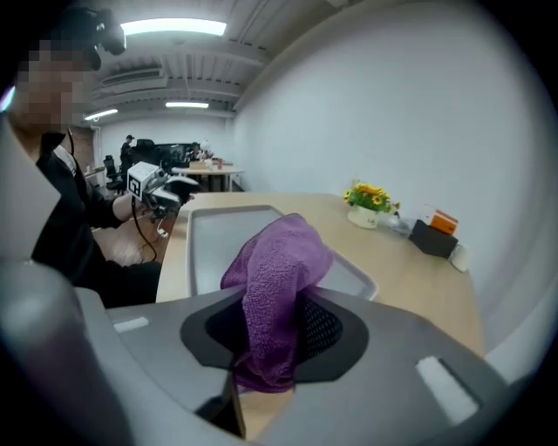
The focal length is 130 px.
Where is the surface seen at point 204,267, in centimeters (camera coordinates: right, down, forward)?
(-11.7, 7.5, 18.7)

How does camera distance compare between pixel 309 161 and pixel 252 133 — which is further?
pixel 252 133

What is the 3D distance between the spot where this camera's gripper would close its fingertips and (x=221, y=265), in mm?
128

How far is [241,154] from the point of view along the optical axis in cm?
317.1

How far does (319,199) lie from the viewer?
2.462 feet

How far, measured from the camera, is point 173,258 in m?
0.21

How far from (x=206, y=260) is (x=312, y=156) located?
1.26 meters

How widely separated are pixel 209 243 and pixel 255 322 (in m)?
0.21

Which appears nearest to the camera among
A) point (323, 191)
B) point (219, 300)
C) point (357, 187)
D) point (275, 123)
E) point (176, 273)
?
point (219, 300)

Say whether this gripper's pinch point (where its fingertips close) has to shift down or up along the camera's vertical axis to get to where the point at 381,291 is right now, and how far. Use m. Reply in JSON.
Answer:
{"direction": "down", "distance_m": 0.084}

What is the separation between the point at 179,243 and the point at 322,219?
451mm

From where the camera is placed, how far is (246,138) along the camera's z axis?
2.75 m

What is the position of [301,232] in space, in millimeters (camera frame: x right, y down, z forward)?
(20, 10, 113)

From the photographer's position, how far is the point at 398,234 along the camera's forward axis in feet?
1.49

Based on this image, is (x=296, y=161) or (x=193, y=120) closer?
(x=296, y=161)

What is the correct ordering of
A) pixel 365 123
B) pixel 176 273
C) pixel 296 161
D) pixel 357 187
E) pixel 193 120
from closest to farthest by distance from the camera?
pixel 176 273 < pixel 357 187 < pixel 365 123 < pixel 296 161 < pixel 193 120

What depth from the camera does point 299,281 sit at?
0.284 ft

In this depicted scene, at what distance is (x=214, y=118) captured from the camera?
3.83m

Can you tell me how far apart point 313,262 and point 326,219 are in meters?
0.42

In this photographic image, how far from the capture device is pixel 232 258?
21.9 cm

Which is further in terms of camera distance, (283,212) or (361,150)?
(361,150)

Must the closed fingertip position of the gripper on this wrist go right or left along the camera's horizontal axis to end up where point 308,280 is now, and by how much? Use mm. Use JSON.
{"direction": "right", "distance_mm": 29}

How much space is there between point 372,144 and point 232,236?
96.4 cm

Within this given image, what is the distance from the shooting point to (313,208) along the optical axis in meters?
0.57

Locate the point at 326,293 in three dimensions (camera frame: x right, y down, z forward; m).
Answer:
(0.033, 0.048, 0.079)

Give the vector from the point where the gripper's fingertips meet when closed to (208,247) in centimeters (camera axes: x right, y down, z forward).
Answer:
(-12.5, -0.2, 12.5)

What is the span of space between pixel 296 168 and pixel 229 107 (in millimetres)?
4684
